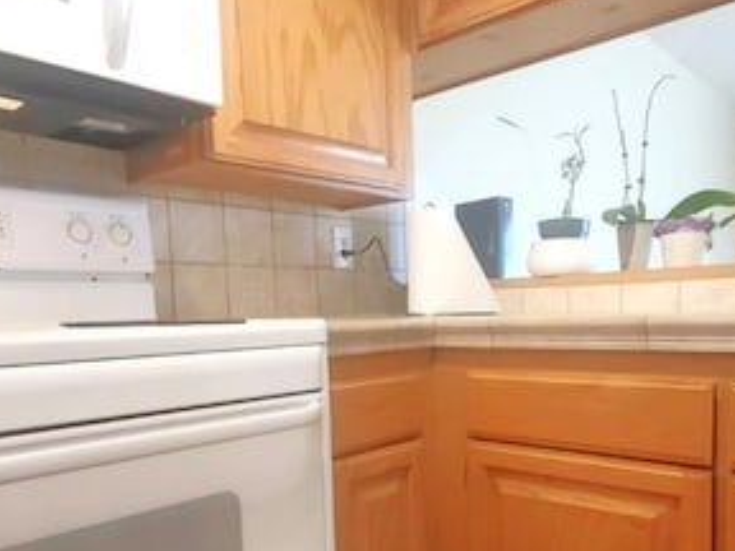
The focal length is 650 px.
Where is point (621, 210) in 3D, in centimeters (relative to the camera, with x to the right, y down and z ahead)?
(63, -15, 160)

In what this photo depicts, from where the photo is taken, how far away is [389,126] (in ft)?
5.02

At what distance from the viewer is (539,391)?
3.57ft

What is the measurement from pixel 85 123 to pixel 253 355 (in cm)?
56

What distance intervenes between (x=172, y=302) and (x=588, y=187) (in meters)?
1.41

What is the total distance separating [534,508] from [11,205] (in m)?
1.01

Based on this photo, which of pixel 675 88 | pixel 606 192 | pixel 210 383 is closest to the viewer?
pixel 210 383

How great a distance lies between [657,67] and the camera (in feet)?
9.02

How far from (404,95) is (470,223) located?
0.47 m

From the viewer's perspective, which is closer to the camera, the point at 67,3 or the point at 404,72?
the point at 67,3

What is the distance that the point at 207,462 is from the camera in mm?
846

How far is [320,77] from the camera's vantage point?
140 centimetres

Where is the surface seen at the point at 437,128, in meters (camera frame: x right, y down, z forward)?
(0.21, -0.40, 1.96)

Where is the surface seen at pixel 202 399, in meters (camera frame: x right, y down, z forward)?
(-0.21, 0.17, 0.85)

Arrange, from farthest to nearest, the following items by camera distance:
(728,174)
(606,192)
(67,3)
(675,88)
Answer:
(728,174)
(675,88)
(606,192)
(67,3)

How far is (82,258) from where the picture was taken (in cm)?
121

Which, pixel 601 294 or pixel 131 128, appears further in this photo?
pixel 601 294

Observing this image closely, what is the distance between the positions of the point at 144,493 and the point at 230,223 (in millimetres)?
798

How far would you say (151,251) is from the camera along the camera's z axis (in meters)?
1.32

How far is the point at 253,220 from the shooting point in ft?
5.02

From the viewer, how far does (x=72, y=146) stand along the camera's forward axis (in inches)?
51.1

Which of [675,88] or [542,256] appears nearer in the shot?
[542,256]

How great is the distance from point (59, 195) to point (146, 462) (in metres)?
0.61
